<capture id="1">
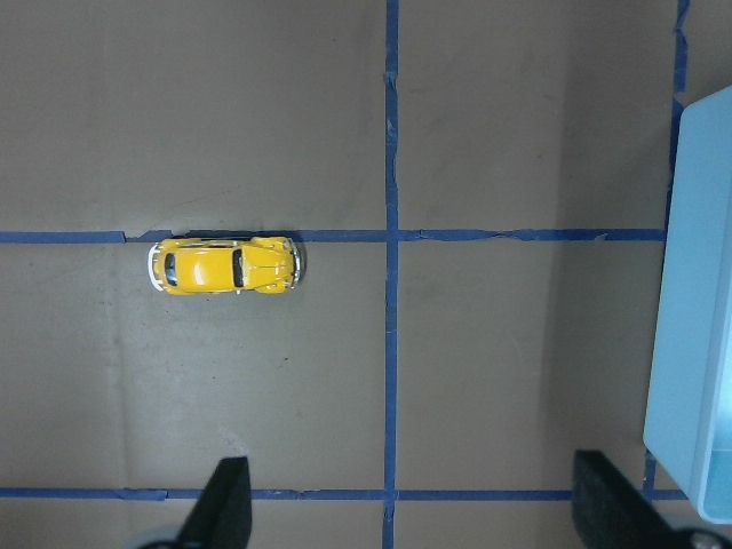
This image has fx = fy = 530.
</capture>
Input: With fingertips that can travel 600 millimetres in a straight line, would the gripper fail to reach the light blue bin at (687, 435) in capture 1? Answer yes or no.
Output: no
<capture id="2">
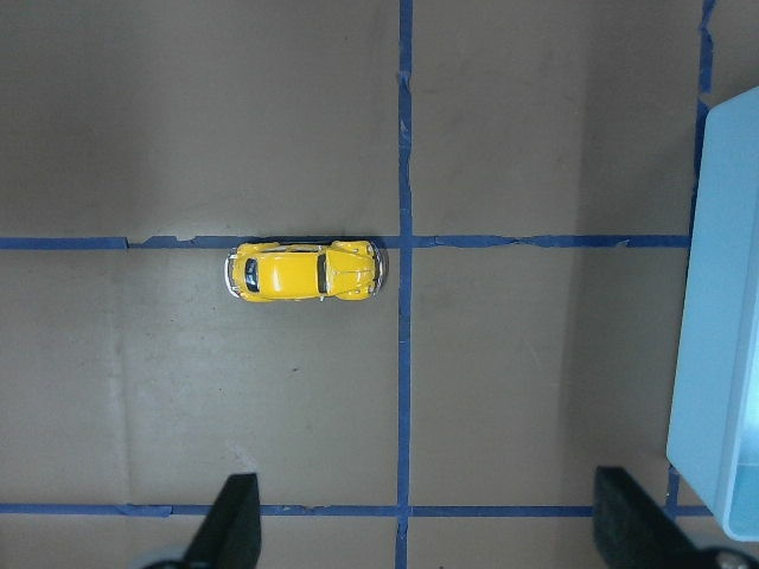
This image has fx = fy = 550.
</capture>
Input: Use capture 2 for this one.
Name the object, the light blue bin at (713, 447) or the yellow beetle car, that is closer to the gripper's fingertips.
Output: the yellow beetle car
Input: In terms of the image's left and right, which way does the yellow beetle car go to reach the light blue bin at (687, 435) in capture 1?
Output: right
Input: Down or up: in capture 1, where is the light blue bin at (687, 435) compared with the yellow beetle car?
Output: down
